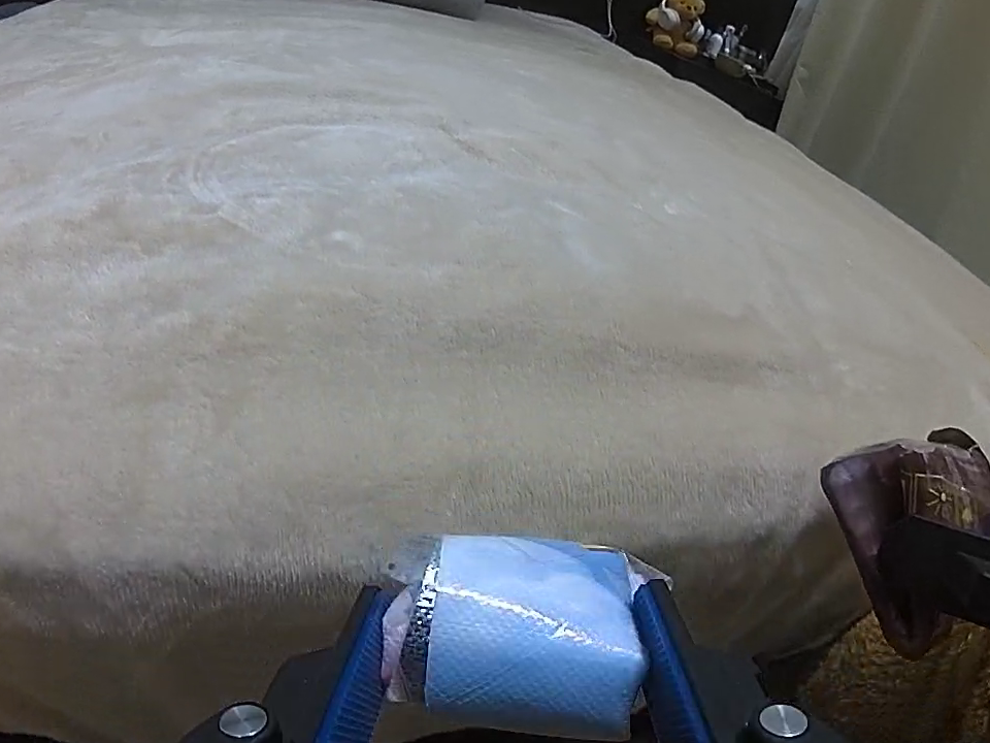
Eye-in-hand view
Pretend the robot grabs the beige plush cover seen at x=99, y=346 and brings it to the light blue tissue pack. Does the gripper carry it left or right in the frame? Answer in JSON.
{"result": "right"}
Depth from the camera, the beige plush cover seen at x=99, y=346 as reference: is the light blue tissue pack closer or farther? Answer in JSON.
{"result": "closer"}
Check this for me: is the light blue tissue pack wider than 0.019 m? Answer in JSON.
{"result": true}
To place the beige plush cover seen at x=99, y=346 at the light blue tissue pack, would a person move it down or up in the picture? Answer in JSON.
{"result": "down"}
